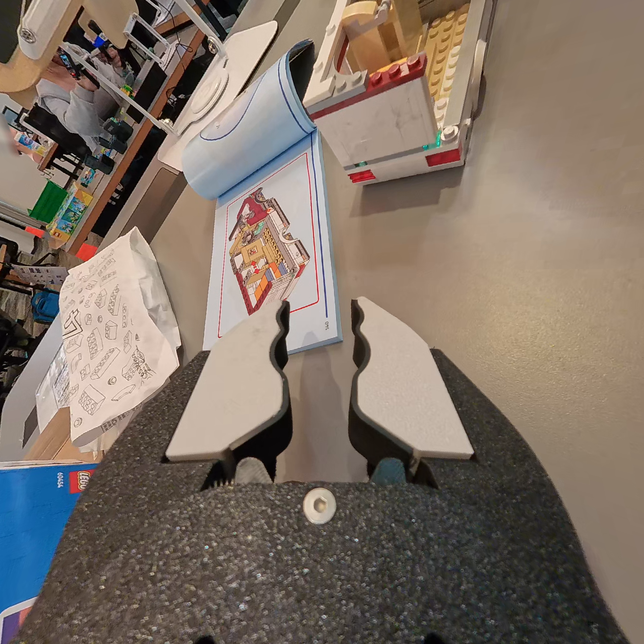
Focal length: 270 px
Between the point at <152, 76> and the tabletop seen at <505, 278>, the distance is 68.5 inches.
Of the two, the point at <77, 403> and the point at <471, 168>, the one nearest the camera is the point at <471, 168>.
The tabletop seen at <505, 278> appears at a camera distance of 4.9 inches.
